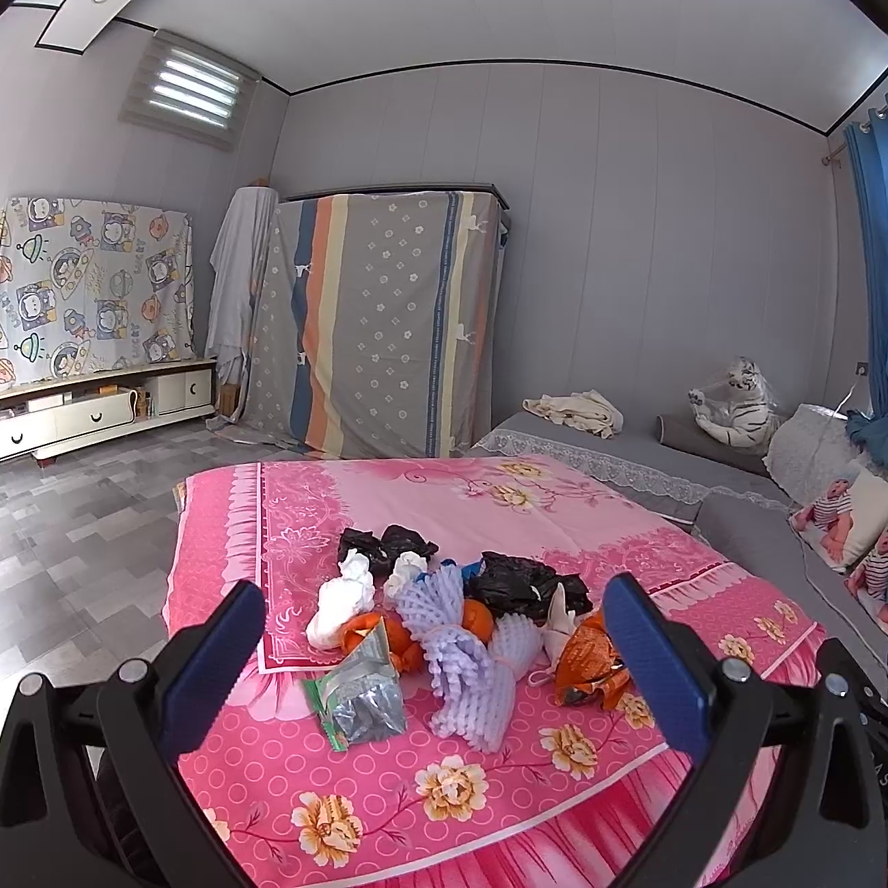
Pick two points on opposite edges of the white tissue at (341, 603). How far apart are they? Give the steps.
Real span ≈ 3.7 cm
Edge pixels: (320, 586), (356, 615)
Apparent span = √((356 - 320)² + (615 - 586)²) = 46 px
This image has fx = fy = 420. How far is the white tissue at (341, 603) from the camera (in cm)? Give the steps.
Depth = focal length × real span / apparent span = 420 × 3.7 / 46 = 33.8 cm
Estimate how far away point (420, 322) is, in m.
2.163
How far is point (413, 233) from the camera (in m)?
2.045
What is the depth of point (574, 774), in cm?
21.4
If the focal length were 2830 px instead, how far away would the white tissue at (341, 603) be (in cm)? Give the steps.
Depth = focal length × real span / apparent span = 2830 × 3.7 / 46 = 227.6 cm
